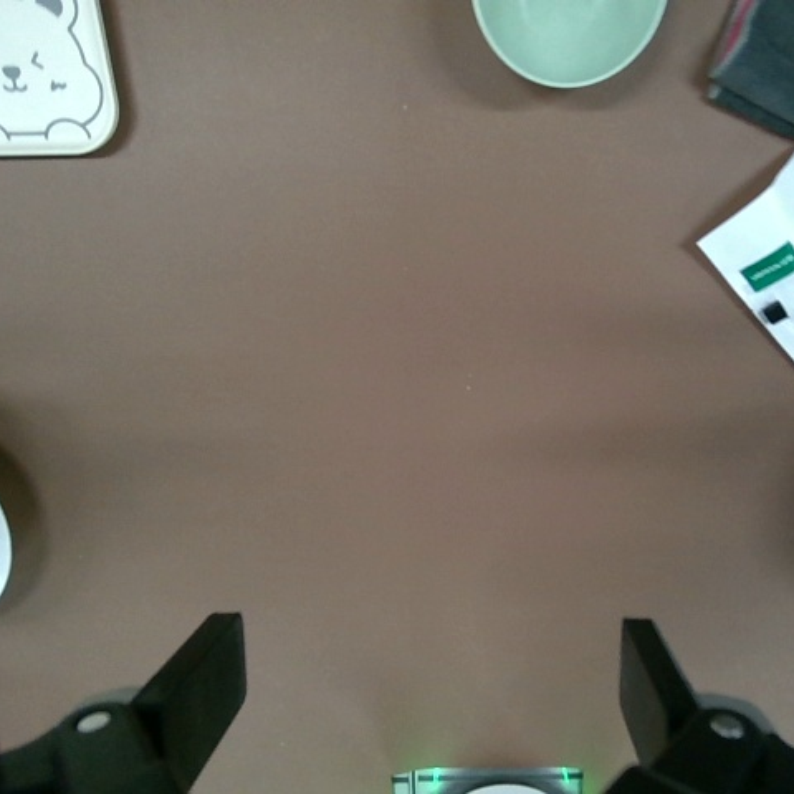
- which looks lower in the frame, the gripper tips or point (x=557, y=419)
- the gripper tips
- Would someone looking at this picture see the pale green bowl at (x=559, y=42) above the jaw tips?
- yes
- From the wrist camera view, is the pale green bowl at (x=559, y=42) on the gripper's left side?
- no
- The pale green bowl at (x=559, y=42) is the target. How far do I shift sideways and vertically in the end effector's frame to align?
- right 6.7 cm, up 27.0 cm
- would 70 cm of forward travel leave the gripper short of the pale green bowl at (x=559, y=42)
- no
